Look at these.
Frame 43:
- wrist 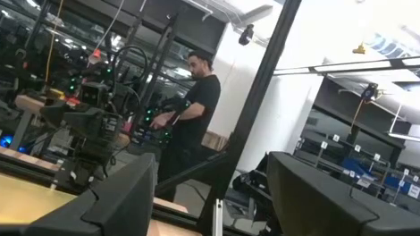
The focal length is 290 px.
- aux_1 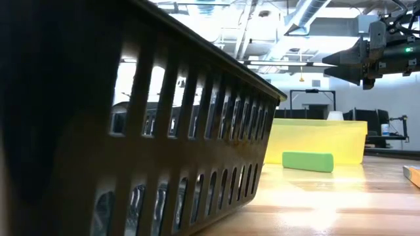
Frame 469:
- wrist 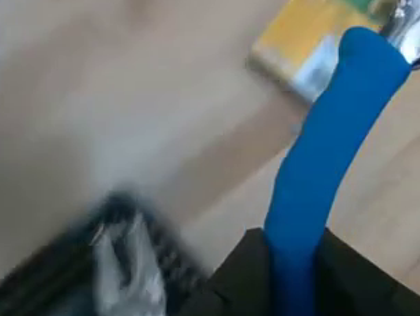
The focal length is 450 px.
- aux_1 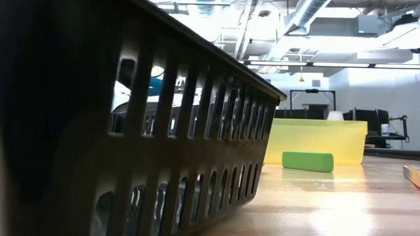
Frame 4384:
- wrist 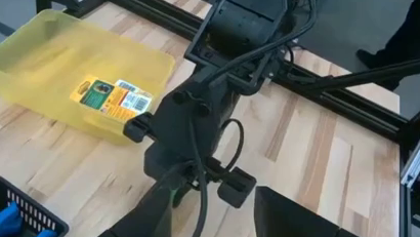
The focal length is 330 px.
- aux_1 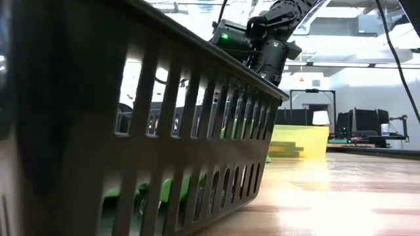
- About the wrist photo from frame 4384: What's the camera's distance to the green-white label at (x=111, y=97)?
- around 0.53 m
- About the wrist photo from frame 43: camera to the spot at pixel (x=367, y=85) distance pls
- around 5.37 m
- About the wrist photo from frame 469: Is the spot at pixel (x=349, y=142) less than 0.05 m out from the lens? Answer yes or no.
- no
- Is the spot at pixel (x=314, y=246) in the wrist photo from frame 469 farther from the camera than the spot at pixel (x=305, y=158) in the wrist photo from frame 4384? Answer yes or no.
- no
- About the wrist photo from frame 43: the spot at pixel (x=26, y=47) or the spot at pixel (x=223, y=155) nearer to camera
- the spot at pixel (x=223, y=155)
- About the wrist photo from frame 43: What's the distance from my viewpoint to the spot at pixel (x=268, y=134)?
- around 5.04 m
